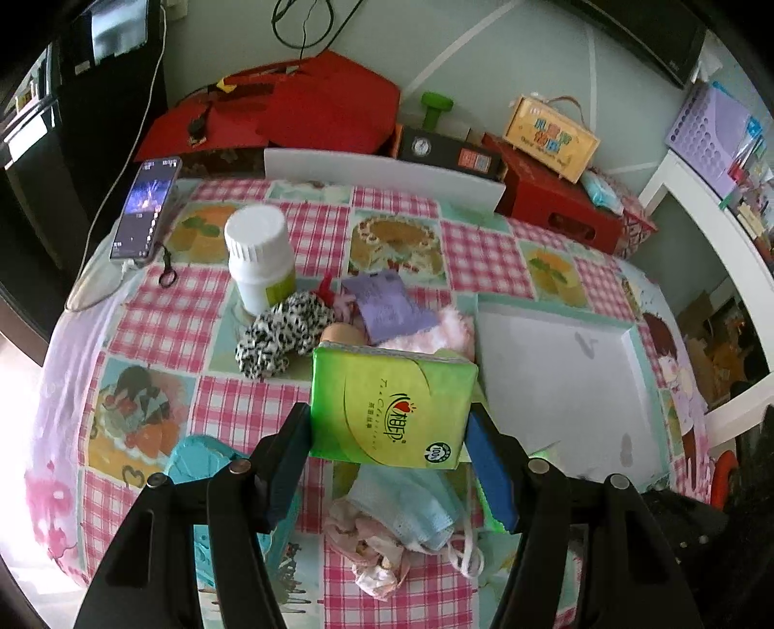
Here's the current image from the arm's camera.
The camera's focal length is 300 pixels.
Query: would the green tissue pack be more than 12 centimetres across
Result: No
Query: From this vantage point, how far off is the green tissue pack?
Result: 10.8 centimetres
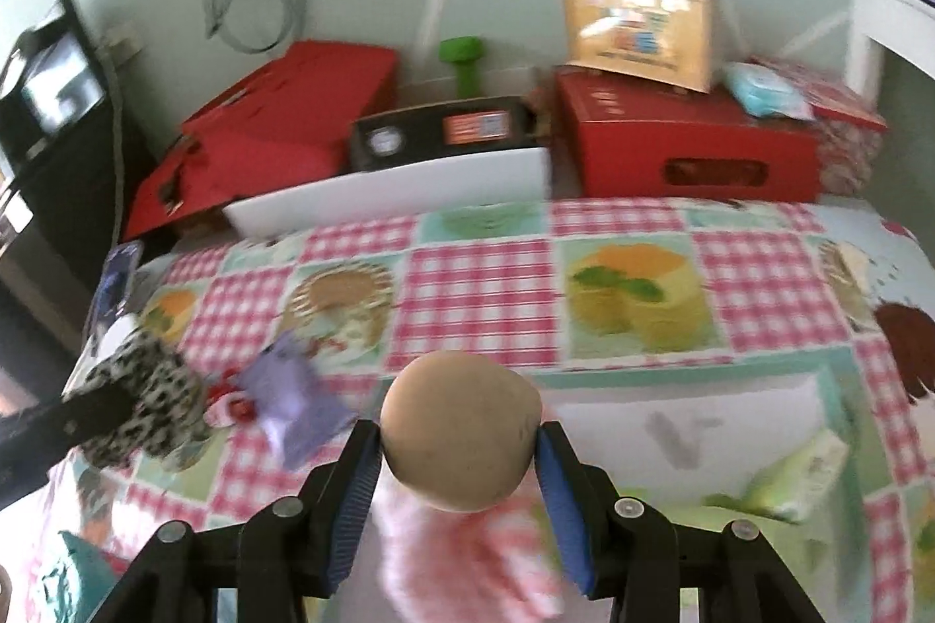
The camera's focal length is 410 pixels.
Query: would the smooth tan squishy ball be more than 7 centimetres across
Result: No
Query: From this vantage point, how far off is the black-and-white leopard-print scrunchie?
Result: 13.8 centimetres
